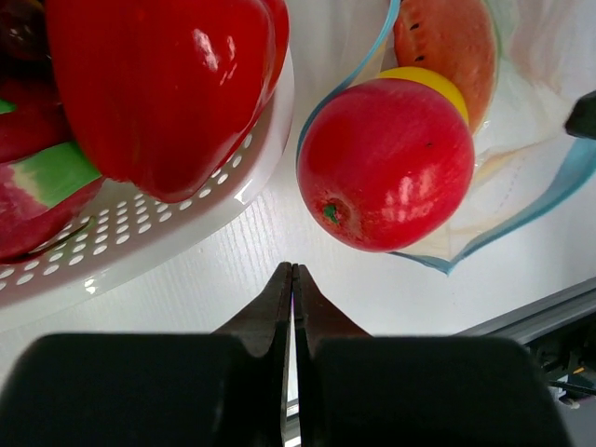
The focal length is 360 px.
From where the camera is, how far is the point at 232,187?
175 millimetres

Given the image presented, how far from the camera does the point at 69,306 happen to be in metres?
0.161

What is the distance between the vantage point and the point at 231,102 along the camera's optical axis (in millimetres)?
123

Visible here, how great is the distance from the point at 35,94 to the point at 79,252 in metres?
0.074

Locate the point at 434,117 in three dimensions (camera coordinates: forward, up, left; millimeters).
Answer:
(145, 44, -54)

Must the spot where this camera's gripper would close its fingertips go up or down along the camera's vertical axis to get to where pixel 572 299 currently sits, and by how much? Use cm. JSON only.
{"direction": "down", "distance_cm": 7.0}

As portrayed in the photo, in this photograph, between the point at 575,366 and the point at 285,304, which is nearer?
the point at 285,304

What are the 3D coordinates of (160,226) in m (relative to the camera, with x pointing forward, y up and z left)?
(0.177, 0.000, 0.068)

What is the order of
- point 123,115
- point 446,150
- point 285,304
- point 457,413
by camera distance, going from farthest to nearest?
point 446,150 → point 123,115 → point 285,304 → point 457,413

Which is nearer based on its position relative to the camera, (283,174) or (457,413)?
(457,413)

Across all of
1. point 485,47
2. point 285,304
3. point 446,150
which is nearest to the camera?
point 285,304

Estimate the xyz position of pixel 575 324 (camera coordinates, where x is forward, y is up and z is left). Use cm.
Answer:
(44.7, -12.2, -34.4)

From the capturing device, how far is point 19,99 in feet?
0.444

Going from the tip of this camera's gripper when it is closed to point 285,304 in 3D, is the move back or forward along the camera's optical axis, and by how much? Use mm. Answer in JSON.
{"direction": "back", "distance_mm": 50}

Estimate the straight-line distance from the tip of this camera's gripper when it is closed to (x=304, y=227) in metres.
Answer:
0.140

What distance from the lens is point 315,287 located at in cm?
11.4

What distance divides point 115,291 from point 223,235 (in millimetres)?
83

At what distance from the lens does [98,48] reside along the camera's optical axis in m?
0.110

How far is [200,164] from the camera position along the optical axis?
0.136 metres

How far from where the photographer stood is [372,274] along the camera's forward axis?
32.3 cm

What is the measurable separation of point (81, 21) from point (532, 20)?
13.89 inches

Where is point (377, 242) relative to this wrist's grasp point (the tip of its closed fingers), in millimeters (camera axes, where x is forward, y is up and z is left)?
(10, 12, -36)

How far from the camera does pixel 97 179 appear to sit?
6.54 inches

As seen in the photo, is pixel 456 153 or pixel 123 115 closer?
pixel 123 115

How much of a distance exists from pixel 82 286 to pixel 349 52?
227 mm

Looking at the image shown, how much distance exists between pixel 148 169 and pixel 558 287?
0.471m

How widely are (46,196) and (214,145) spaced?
7.4cm
